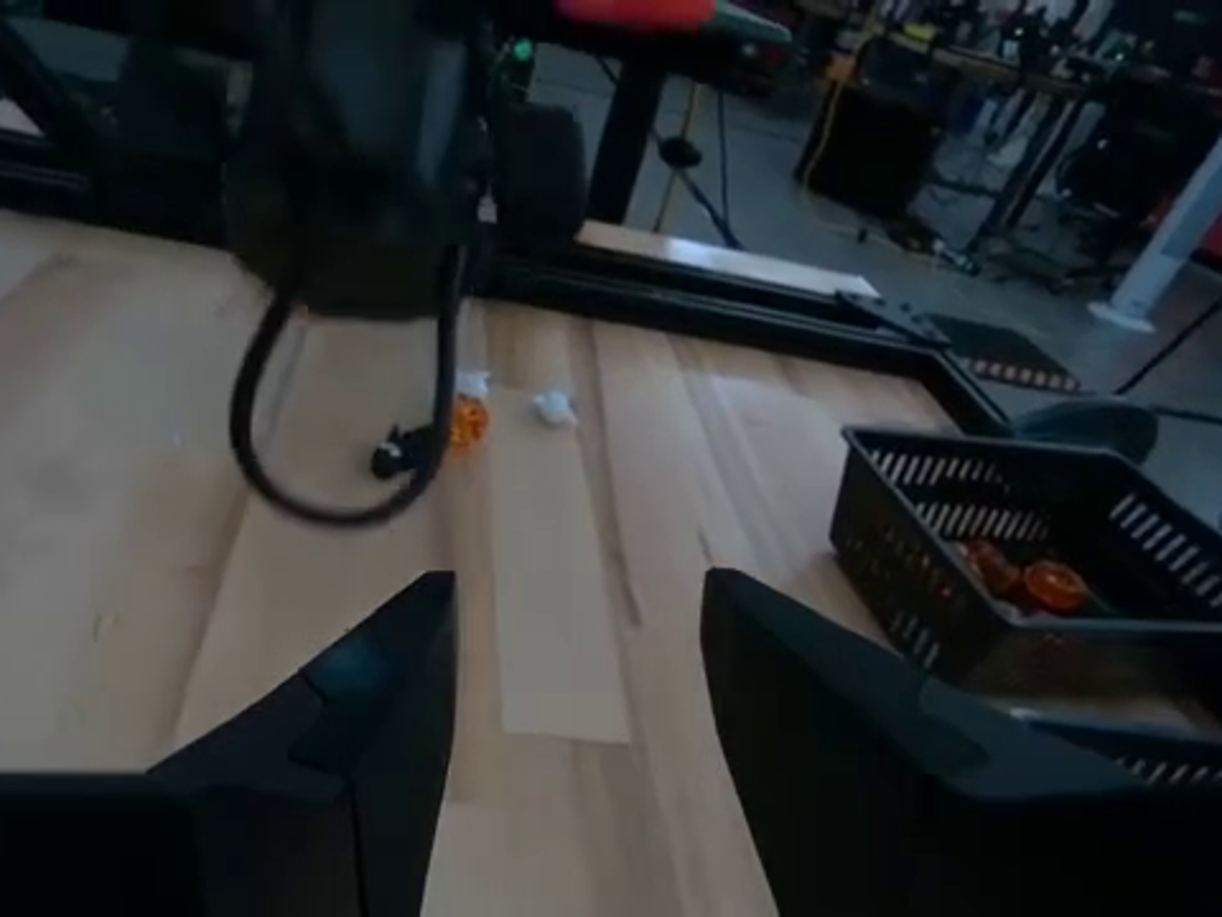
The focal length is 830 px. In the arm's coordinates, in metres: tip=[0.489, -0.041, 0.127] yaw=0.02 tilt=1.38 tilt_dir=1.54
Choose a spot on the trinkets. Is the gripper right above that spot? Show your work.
Trinkets: pixel (467, 421)
Spot straight below the gripper: below the image
Offset right in the image ≈ 0.000 m
Offset up in the image ≈ 0.239 m
Image right, in the arm's axes = (cos(yaw), sin(yaw)) = (cos(0.02), sin(0.02)) = (1.000, 0.020)
Image up, in the arm's axes = (-sin(yaw), cos(yaw)) = (-0.020, 1.000)
Move = offset right * image right + offset up * image up = 0.000 * (1.000, 0.020) + 0.239 * (-0.020, 1.000) = (-0.005, 0.239) m
Target = tip + move = (0.489, -0.041) + (-0.005, 0.239) = (0.484, 0.198) m
Distance to move = sqrt((-0.005)^2 + 0.239^2) = 0.239 m
Lined up (within 0.02 m)? 0.239 >= 0.02, so no
